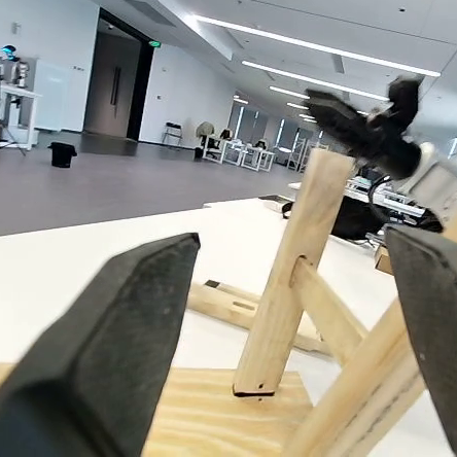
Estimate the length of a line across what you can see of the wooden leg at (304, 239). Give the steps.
Actual size ≈ 21.3 cm
Endpoints: (252, 393), (334, 154)
Size in the image = sqrt((334 - 252)^2 + (393 - 154)^2) = 253 px
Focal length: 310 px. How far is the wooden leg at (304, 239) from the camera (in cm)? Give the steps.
Distance from the camera = focal length * actual size / size in the image = 310 * 21.3 / 253 = 26.1 cm
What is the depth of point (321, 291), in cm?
20.5
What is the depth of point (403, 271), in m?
0.085
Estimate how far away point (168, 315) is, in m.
0.080
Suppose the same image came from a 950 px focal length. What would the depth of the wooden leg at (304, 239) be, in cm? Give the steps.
Distance from the camera = focal length * actual size / size in the image = 950 * 21.3 / 253 = 80.0 cm
